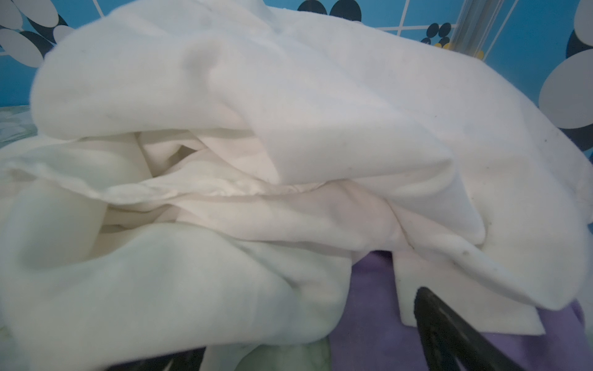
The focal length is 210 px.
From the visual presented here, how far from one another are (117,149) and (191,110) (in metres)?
0.042

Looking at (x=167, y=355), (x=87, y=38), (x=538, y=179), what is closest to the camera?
(x=167, y=355)

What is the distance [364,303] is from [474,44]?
0.430 meters

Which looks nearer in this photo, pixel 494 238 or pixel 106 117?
pixel 106 117

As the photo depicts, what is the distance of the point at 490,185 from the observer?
11.3 centimetres

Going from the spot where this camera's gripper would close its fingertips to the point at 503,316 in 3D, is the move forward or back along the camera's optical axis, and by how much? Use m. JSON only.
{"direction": "forward", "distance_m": 0.022}

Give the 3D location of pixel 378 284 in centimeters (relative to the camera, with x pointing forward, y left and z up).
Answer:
(14.1, -4.5, -6.7)

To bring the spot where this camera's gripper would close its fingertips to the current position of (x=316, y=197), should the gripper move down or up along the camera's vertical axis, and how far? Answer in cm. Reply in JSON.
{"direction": "up", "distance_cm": 4.3}

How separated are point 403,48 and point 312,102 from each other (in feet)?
0.464

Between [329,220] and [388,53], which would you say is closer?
[329,220]

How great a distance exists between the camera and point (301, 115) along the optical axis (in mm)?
65

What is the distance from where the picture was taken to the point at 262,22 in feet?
0.409

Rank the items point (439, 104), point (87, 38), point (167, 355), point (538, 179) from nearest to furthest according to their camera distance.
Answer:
point (167, 355) < point (87, 38) < point (538, 179) < point (439, 104)

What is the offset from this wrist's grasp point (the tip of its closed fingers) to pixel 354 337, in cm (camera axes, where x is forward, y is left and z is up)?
(3.1, -2.7, -3.9)

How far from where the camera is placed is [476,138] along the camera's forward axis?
0.114 meters

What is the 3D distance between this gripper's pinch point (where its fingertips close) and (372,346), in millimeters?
61

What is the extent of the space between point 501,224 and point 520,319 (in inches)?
2.21

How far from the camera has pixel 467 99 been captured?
0.149 meters

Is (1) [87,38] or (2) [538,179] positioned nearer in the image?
(1) [87,38]

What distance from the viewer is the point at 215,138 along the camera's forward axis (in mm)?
89

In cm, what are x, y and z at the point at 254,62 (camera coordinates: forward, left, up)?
(7.1, 2.0, 3.8)

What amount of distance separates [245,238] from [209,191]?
0.023m

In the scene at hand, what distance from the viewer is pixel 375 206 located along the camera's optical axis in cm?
10.5

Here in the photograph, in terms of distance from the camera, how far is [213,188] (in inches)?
3.27

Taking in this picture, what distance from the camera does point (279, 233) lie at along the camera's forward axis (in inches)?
3.47

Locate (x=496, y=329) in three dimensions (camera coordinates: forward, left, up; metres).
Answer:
(0.115, -0.102, -0.078)

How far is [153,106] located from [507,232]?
0.546 ft
